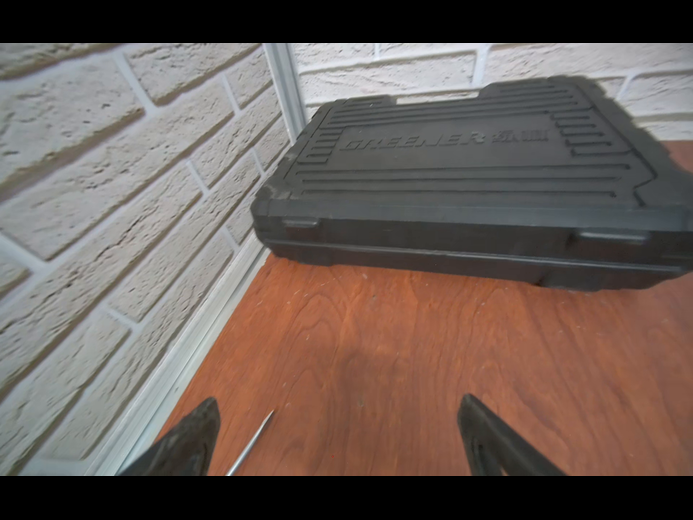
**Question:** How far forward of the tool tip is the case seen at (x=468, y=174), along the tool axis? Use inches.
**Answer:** 6.5

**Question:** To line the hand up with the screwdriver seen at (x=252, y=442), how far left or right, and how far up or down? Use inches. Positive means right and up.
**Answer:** -2.7, -4.2

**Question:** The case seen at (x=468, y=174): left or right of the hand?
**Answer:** right

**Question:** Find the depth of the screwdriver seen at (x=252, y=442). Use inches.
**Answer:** 7.2

